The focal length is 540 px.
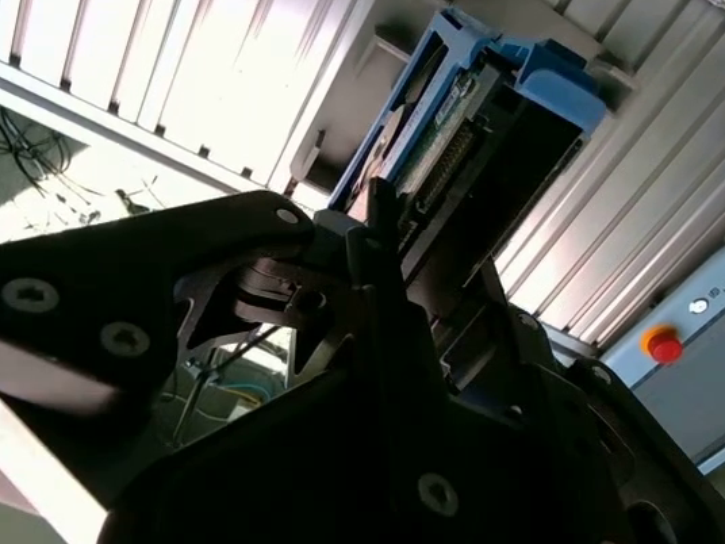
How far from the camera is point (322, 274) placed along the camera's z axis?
0.110 meters

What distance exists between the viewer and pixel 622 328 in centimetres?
55.3

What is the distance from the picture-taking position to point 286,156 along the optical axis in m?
0.467

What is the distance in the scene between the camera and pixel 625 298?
1.752 feet

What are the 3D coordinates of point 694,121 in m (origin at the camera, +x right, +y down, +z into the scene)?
(0.284, -0.129, 0.444)

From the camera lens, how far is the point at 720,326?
509 mm

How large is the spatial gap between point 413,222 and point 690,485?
0.078 metres

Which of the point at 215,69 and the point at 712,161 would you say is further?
the point at 712,161

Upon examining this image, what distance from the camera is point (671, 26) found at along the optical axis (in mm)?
408

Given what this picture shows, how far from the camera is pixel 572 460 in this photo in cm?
8.1

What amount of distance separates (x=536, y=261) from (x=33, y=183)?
133.7 cm

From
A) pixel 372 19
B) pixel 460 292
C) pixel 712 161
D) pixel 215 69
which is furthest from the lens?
pixel 712 161

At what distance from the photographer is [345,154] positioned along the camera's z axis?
45.9 centimetres

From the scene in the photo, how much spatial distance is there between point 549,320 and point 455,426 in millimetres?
504

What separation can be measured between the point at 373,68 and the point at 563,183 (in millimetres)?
198

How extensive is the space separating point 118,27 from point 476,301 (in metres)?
0.408

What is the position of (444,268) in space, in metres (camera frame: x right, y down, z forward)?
(0.020, -0.001, 0.131)

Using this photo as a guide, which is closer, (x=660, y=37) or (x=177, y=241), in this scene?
(x=177, y=241)

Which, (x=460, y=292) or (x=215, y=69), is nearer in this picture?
(x=460, y=292)

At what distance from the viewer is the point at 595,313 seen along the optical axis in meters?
0.544

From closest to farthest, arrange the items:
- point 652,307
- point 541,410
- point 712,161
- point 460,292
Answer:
point 541,410 < point 460,292 < point 712,161 < point 652,307

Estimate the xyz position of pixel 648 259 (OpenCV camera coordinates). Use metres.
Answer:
(0.279, -0.012, 0.511)

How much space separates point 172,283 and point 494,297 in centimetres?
7.8
